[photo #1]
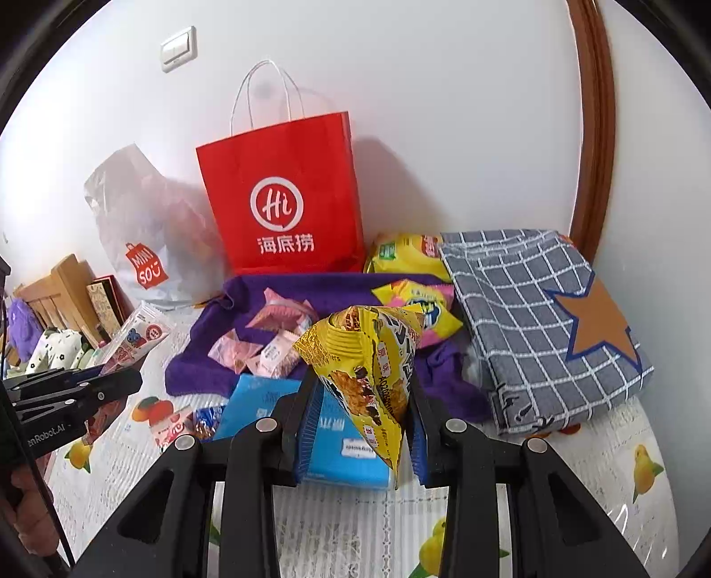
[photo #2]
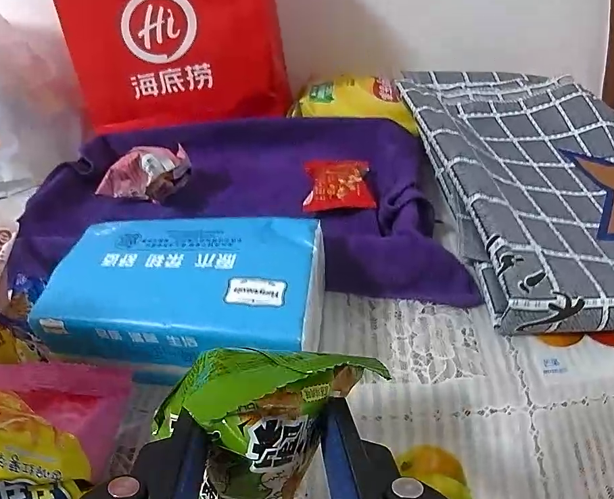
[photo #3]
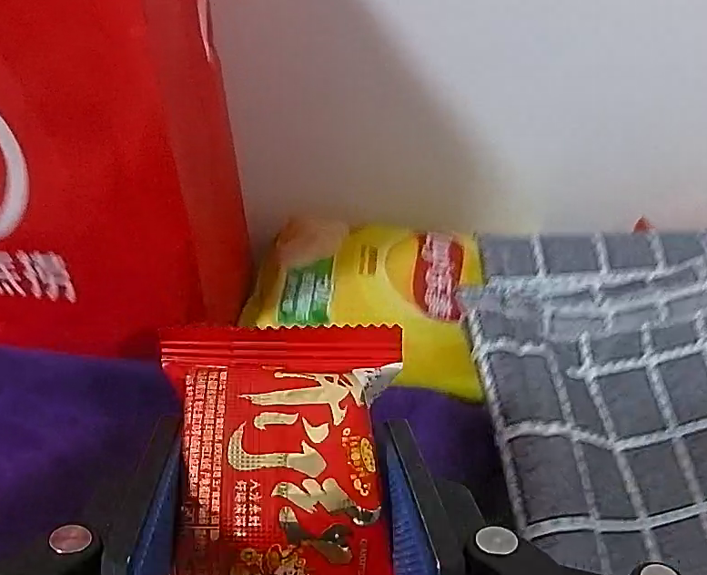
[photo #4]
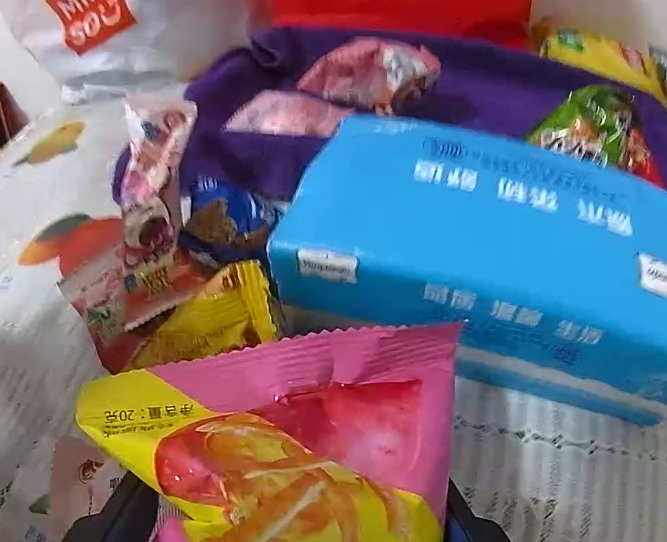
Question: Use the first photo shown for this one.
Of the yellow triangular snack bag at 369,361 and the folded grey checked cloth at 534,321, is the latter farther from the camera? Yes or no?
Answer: yes

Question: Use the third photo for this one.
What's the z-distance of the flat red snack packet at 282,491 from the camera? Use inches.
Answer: 3.8 inches

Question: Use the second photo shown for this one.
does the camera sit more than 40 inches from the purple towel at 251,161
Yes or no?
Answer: no

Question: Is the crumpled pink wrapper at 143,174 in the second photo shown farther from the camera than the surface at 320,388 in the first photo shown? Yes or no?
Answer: yes

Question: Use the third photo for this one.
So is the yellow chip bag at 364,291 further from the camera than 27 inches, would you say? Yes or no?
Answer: no

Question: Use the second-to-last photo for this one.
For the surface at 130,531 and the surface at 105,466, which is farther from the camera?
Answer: the surface at 105,466

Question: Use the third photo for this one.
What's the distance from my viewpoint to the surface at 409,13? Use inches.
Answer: 11.2 inches

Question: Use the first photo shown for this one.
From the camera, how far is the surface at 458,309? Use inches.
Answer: 13.3 inches

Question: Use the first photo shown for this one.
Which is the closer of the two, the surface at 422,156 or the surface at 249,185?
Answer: the surface at 249,185

